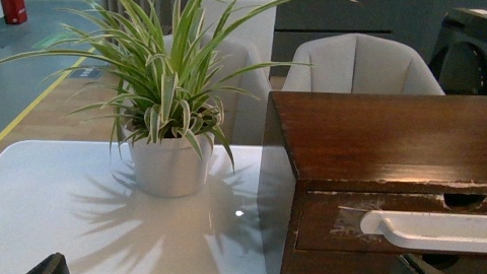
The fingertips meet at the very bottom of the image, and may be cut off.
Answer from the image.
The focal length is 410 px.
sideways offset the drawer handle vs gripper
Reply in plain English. The horizontal offset in the image from the tool tip to the drawer handle is 25.4 centimeters right.
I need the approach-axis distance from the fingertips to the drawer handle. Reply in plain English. The forward offset of the drawer handle from the gripper's fingertips along the approach axis is 25.6 centimeters.
